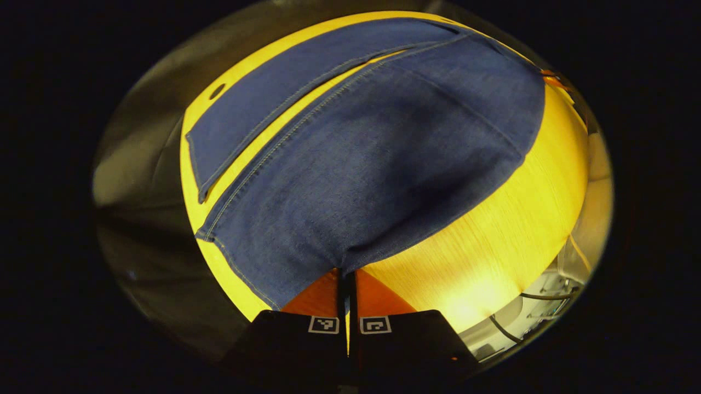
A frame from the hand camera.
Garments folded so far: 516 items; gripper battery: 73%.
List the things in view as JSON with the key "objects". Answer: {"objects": ["blue denim garment", "yellow wooden surface", "gripper with orange and black fingers", "black-and-white square markers", "dark cables"]}
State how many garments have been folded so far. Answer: So far, 516 items have been folded.
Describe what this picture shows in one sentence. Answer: A wide-angle view from a gripper shows a pair of dark blue denim pants laid on a yellow-lit wooden surface, with the gripper's two marked jaws at the bottom.
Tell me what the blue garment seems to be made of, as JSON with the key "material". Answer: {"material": "denim"}
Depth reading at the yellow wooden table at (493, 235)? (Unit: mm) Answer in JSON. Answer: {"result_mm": 94}
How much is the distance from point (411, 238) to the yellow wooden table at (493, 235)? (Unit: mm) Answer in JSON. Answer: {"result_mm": 66}
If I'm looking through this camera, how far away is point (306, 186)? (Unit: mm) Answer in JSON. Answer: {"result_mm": 125}
